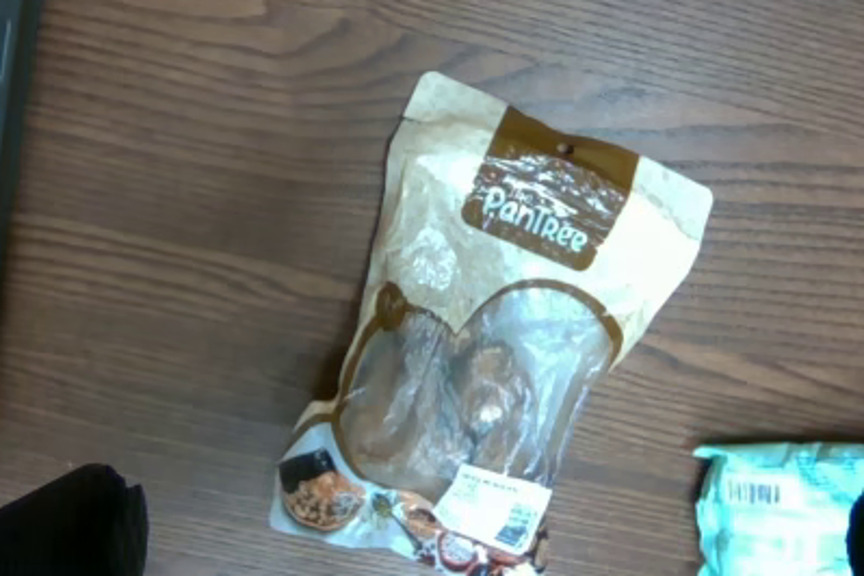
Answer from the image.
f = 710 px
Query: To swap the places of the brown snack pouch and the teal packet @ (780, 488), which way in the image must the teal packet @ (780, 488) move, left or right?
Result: left
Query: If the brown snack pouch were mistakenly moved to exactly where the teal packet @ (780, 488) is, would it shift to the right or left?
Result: right
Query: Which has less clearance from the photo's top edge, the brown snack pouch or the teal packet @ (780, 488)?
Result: the brown snack pouch
